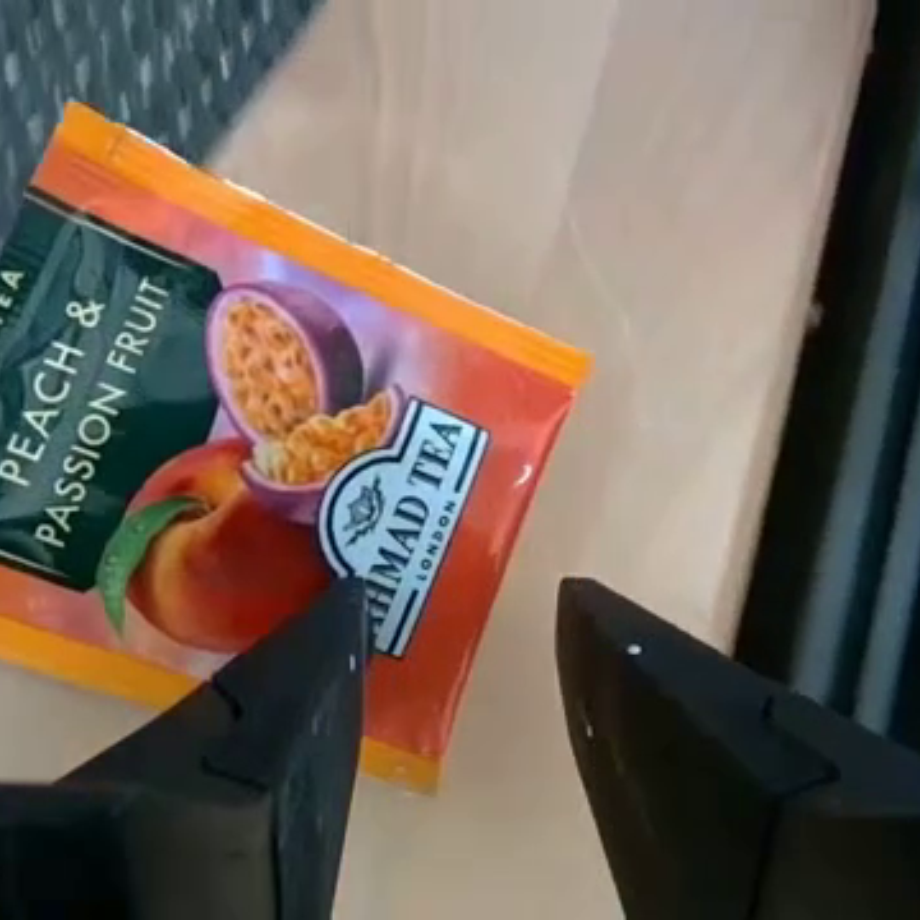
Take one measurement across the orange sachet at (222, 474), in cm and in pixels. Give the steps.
Actual span ≈ 6.7 cm
Opposite edges: (139, 700), (315, 226)
Span in the image = √((315 - 139)² + (700 - 226)²) = 506 px
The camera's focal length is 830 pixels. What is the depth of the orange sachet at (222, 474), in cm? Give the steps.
Depth = focal length · actual span / span in the image = 830 · 6.7 / 506 = 11.0 cm
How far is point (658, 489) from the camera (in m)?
0.130
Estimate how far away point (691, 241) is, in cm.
13.4
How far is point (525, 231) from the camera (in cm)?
12.6
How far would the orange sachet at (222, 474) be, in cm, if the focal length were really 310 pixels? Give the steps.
Depth = focal length · actual span / span in the image = 310 · 6.7 / 506 = 4.1 cm
